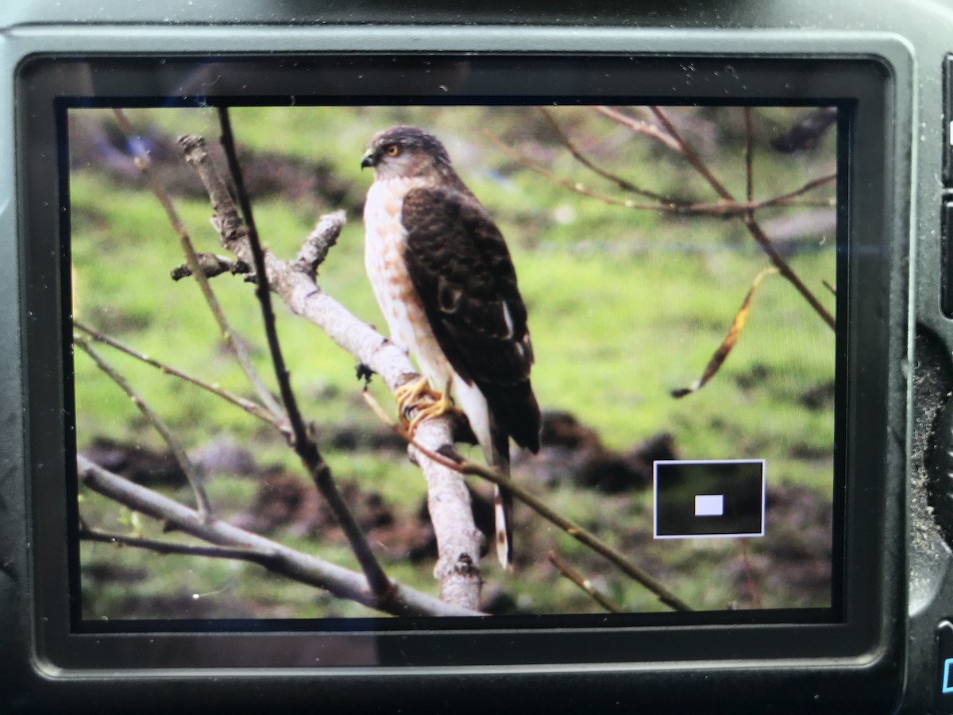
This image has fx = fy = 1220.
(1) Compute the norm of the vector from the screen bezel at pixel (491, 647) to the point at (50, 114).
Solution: 56 millimeters.
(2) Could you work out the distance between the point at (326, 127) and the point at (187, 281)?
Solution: 17 millimeters.
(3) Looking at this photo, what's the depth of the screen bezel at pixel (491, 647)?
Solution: 101 millimeters.
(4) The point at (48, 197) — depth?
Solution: 99 millimeters.
